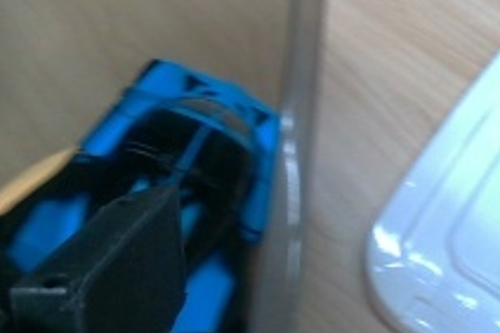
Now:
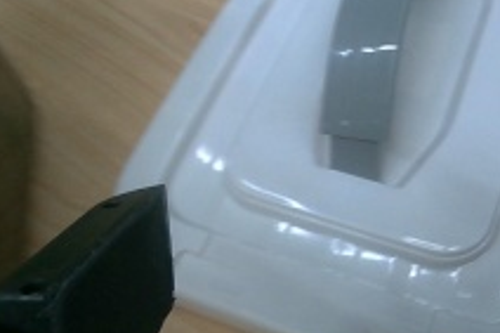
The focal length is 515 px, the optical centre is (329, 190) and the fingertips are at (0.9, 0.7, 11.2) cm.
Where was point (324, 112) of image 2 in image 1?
out of view
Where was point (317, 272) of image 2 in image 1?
out of view
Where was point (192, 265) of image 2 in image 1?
[423, 310]
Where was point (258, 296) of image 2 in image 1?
out of view
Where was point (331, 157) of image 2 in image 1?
out of view
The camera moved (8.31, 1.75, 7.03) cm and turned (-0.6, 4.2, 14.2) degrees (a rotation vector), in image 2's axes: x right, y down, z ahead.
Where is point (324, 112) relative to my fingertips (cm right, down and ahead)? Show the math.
In image 1: out of view, so can't triangulate
Depth by eye ≈ 17.3 cm
Right of the camera = (x - centre x) · depth / focal length = (324 - 329) · 17.3 / 515 = -0.2 cm
Down from the camera = (y - centre y) · depth / focal length = (112 - 190) · 17.3 / 515 = -2.6 cm
From the fingertips = (right, down, depth) - fingertips = (-0.2, -2.6, 17.3) - (0.9, 0.7, 11.2) = (-1.1, -3.3, 6.1) cm
If I closed now, would that point be between the fingertips? no
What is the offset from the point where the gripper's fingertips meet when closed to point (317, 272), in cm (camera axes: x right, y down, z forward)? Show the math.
In image 1: out of view, so can't triangulate
Depth by eye ≈ 16.6 cm
Right of the camera = (x - centre x) · depth / focal length = (317 - 329) · 16.6 / 515 = -0.4 cm
Down from the camera = (y - centre y) · depth / focal length = (272 - 190) · 16.6 / 515 = 2.6 cm
From the fingertips = (right, down, depth) - fingertips = (-0.4, 2.6, 16.6) - (0.9, 0.7, 11.2) = (-1.3, 1.9, 5.4) cm
If I closed now, would that point be between the fingertips? no
